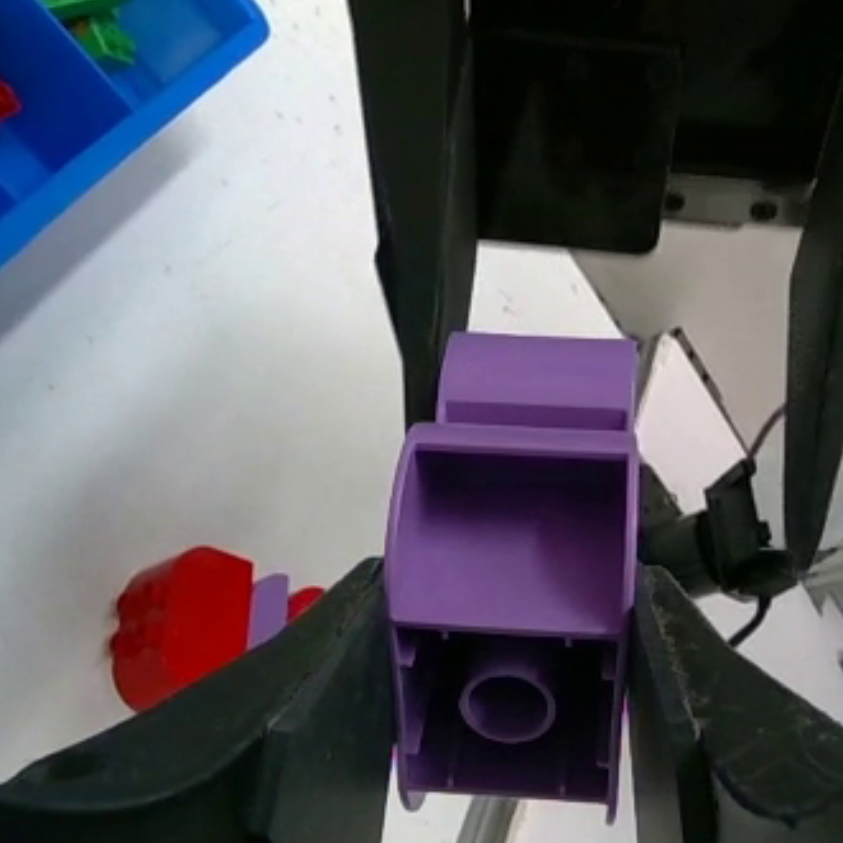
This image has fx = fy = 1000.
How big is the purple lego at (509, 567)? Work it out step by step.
Physical size ≈ 7.3 cm
Edges: (501, 794), (519, 338)
Size in pixels = sqrt((519 - 501)^2 + (794 - 338)^2) = 456 px
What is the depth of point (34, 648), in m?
0.362
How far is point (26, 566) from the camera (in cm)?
37.0
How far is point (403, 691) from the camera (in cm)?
13.8
